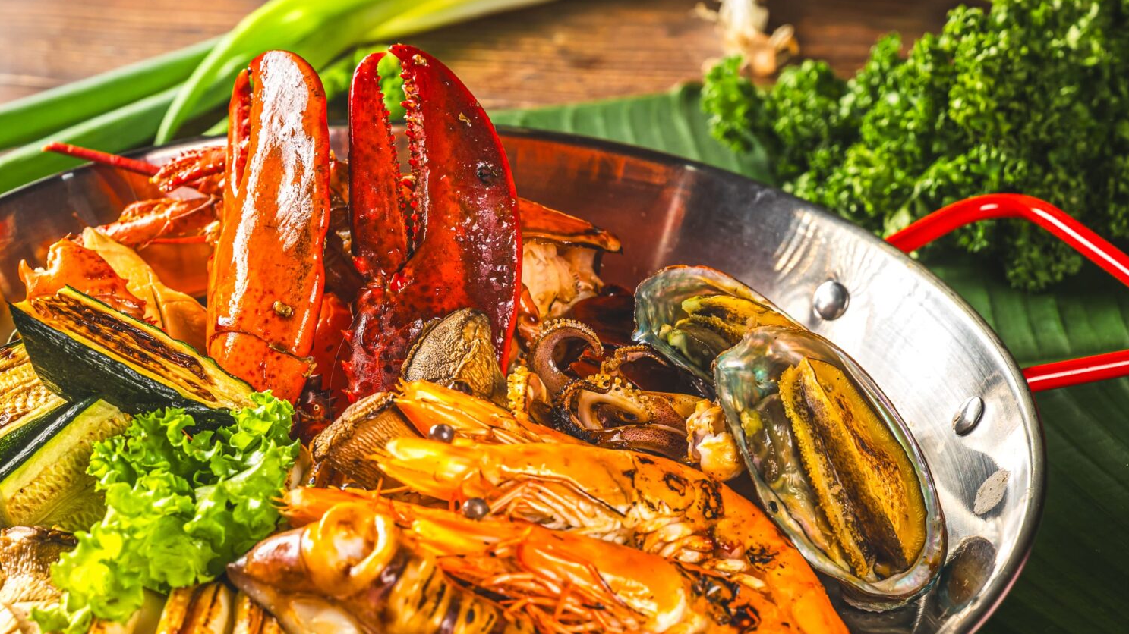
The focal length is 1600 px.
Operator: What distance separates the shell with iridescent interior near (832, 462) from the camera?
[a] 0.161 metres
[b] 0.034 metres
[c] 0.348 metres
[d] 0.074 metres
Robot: c
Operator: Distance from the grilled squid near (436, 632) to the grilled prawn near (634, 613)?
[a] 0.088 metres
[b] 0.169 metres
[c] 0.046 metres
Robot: c
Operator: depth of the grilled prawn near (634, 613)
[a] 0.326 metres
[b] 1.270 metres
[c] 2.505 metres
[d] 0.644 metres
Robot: a
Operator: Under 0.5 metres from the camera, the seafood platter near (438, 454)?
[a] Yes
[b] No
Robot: a
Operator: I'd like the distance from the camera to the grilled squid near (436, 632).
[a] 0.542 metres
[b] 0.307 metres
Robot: b
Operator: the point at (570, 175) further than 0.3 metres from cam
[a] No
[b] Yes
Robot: b
